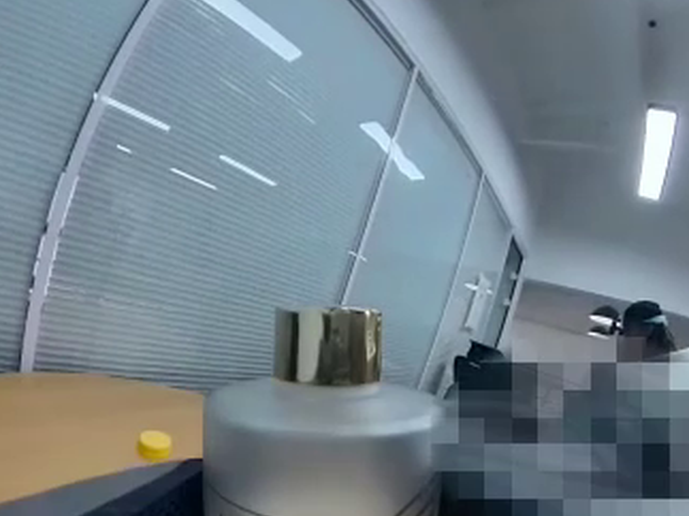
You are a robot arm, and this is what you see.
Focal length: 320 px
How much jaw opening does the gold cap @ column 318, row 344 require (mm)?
~17 millimetres
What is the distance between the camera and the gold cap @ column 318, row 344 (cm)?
~7.2 centimetres
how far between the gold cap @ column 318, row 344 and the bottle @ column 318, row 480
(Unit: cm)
~2.9 centimetres
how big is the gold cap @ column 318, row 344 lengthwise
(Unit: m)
~0.025 metres
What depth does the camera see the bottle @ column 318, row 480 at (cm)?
~5.9 centimetres
